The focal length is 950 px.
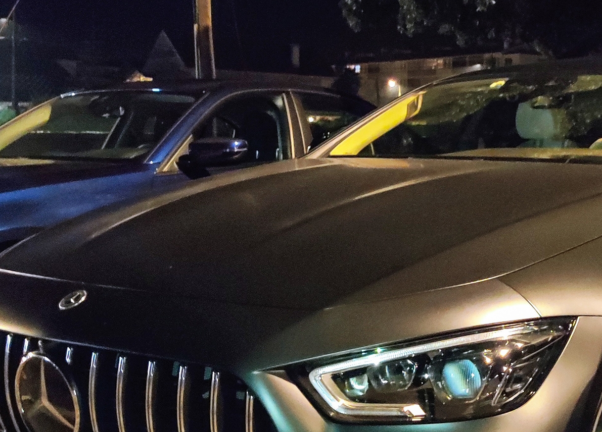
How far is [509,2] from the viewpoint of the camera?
10584 mm

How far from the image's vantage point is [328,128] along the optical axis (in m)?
5.58

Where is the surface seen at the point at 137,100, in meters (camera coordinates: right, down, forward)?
(-0.87, -0.62, 5.32)

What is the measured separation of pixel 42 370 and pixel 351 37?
30.1 metres

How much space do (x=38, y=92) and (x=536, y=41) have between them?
104ft

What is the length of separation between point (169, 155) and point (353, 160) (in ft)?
4.85

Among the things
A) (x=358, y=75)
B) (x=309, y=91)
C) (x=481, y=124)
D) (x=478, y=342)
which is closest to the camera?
(x=478, y=342)

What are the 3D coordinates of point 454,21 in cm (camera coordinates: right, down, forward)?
(180, -229, 1108)

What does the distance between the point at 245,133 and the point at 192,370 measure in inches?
132

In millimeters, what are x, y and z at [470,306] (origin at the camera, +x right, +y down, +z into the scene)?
(351, 189, 1953)

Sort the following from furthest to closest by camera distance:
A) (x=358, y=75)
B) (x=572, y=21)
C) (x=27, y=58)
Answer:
(x=27, y=58) > (x=358, y=75) > (x=572, y=21)

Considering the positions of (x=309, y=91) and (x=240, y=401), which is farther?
(x=309, y=91)

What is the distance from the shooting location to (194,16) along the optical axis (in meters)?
11.3

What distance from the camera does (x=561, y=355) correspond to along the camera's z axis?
1.98 meters

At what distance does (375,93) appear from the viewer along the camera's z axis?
29.0 meters

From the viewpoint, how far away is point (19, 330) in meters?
2.34

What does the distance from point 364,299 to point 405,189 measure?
0.86 meters

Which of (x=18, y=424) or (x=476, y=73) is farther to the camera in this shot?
(x=476, y=73)

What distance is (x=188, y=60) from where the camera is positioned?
39.4 meters

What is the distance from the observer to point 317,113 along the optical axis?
5.49 m

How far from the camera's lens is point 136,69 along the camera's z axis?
1572 inches

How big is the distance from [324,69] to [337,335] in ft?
103

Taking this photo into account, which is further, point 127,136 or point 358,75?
point 358,75
